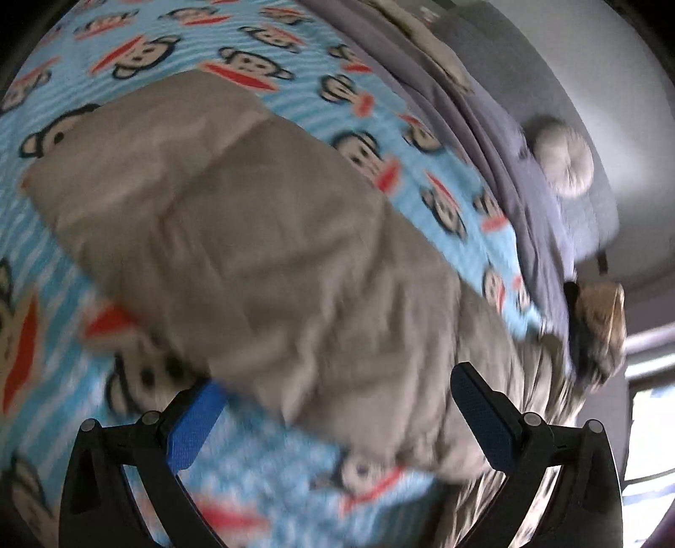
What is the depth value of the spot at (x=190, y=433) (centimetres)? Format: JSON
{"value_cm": 6.7}

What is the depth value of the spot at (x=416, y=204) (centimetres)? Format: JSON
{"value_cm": 22.8}

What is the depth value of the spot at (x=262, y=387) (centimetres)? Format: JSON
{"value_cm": 10.0}

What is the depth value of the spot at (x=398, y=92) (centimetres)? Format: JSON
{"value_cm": 29.4}

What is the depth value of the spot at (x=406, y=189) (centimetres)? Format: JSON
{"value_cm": 22.5}

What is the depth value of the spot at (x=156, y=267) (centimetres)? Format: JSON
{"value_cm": 9.7}

